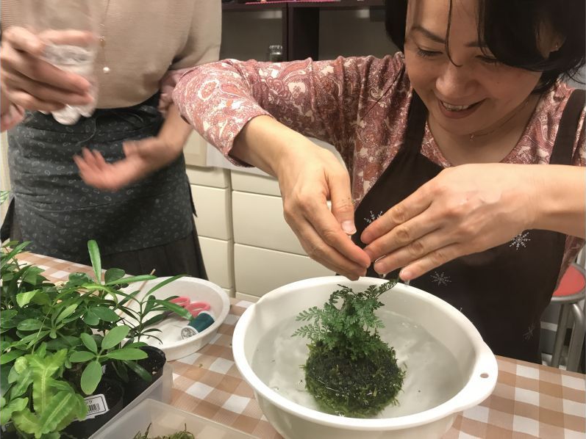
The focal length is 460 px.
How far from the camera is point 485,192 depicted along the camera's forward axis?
53 centimetres

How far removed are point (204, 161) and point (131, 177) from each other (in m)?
0.97

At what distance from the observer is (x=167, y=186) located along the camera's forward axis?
116cm

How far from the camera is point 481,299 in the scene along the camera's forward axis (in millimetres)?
874

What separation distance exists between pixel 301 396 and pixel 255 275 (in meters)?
1.48

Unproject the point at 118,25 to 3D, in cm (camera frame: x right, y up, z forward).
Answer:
(-35, 39, 93)

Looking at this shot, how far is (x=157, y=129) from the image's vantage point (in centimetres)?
112

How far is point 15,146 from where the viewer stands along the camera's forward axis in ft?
3.58

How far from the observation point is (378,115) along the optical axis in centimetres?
93

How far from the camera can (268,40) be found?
201cm

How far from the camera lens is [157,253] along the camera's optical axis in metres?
1.20

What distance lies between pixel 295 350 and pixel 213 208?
143 centimetres

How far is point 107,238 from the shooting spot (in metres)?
1.14

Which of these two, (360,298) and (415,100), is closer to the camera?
(360,298)

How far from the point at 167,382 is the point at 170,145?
59cm

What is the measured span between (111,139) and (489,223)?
33.1 inches

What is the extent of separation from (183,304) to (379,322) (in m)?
0.46

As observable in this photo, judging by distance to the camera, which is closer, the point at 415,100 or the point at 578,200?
the point at 578,200

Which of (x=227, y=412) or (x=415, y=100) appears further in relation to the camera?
(x=415, y=100)

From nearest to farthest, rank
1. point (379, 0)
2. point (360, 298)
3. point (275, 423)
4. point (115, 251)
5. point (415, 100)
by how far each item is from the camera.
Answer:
point (275, 423), point (360, 298), point (415, 100), point (115, 251), point (379, 0)

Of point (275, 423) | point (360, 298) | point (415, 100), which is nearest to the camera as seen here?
point (275, 423)

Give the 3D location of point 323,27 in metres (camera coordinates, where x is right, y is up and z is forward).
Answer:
(0.12, 0.78, 1.89)

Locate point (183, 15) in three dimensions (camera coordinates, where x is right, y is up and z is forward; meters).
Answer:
(-0.24, 0.44, 1.00)
